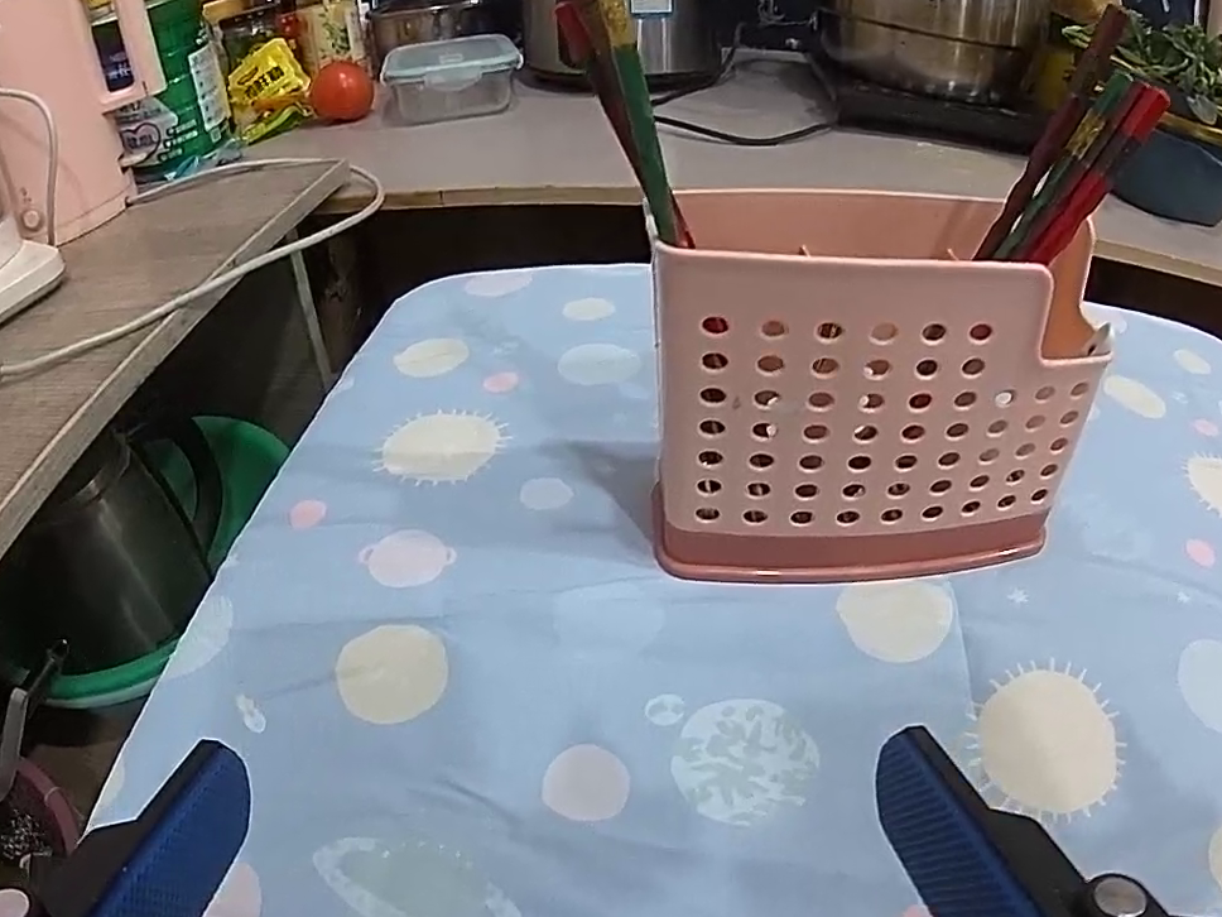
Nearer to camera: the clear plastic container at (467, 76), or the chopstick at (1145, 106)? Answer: the chopstick
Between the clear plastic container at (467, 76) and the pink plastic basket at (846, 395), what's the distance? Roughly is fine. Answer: 64 centimeters
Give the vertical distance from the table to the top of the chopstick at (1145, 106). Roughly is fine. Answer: 21 centimeters
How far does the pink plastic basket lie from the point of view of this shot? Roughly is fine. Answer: 26 centimeters
